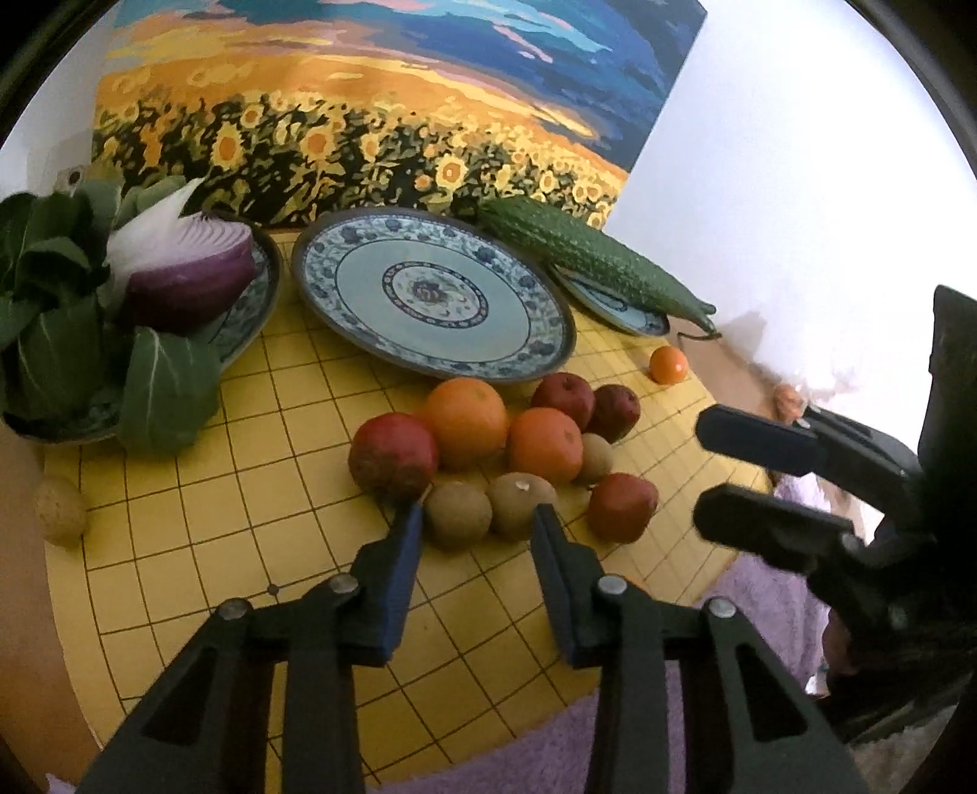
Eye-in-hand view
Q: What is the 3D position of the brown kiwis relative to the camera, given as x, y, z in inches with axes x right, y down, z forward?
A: (-0.2, 1.3, 4.7)
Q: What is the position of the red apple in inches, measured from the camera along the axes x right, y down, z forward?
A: (-1.0, 0.5, 4.6)
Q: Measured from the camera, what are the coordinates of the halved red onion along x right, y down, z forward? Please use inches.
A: (-3.8, -2.0, 3.7)
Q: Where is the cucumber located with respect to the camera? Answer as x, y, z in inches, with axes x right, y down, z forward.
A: (3.8, -5.0, 10.7)
